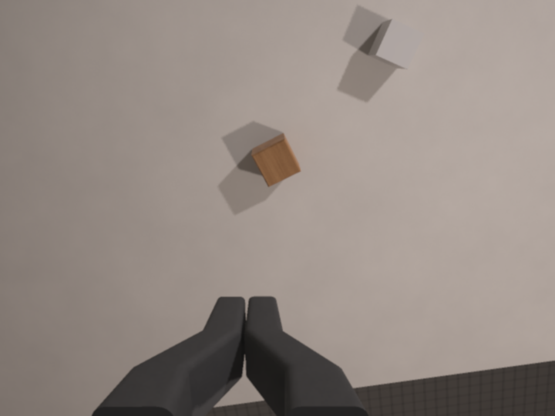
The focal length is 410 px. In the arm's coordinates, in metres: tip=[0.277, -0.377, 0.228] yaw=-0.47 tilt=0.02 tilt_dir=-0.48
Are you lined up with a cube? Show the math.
Cube: at (275, 159)
Going straight down, the gripper lands at: (260, 165)
Error right in the image ≈ 0.011 m
Error up in the image ≈ 0.010 m
Image right, in the arm's axes = (cos(yaw), sin(yaw)) = (cos(-0.47), sin(-0.47)) = (0.892, -0.453)
Image up, in the arm's axes = (-sin(yaw), cos(yaw)) = (0.453, 0.892)
Move = error right · image right + error up · image up = 0.011 · (0.892, -0.453) + 0.010 · (0.453, 0.892) = (0.014, 0.004) m
New position = tip + move = (0.277, -0.377) + (0.014, 0.004) = (0.291, -0.373) m
Distance to move = √(0.014² + 0.004²) = 0.015 m
Lined up (within 0.02 m)? 0.015 < 0.02, so yes
